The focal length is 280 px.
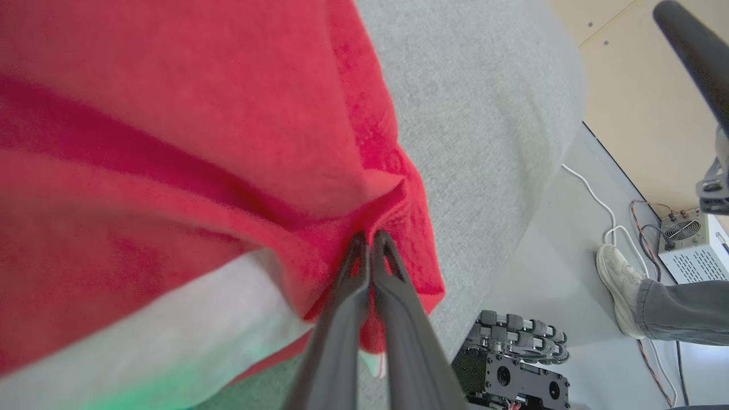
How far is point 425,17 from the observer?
0.687 feet

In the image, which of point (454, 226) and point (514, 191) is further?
point (514, 191)

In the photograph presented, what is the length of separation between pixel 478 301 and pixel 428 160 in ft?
0.288

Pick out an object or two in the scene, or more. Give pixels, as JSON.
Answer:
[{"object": "garment", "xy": [171, 143]}]

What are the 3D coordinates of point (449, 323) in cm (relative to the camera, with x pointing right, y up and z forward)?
(4.6, -6.7, 14.7)

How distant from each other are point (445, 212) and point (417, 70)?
9.2 centimetres

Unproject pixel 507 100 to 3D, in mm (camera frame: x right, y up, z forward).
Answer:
(116, 78, 224)

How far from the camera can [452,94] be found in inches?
7.35

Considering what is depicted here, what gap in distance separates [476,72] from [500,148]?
6.6cm

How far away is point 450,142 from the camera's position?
169 millimetres

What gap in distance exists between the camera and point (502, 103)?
0.218 metres

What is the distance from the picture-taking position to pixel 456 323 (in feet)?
0.495

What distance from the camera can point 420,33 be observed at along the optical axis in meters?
0.195

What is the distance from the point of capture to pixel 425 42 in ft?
0.637

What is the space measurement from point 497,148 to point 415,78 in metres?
0.075

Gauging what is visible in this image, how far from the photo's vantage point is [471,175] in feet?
0.563

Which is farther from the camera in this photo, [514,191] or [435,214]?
[514,191]
